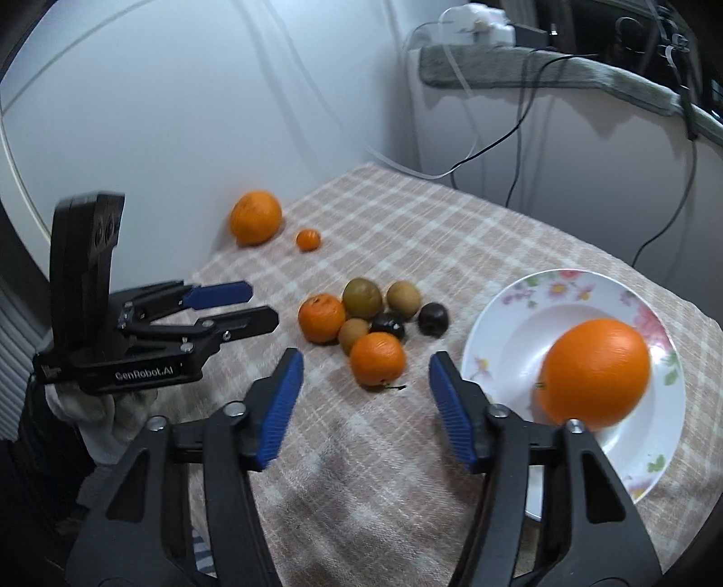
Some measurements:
**Question:** Which would be less likely to stick out past the edges of a small coaster if placed on it, the tangerine near column 322, row 316 or the large orange near column 254, row 221?
**Answer:** The tangerine

**Question:** Reading the photo row by row from the top, which of the large orange near column 254, row 221 or the tangerine near column 322, row 316 would you reach first?
**Answer:** The large orange

**Question:** In a 1x2 grid whose cells are indexed by decreasing x, which cell contains the white flowered plate near column 510, row 339, column 1 or column 0?
**Answer:** Column 0

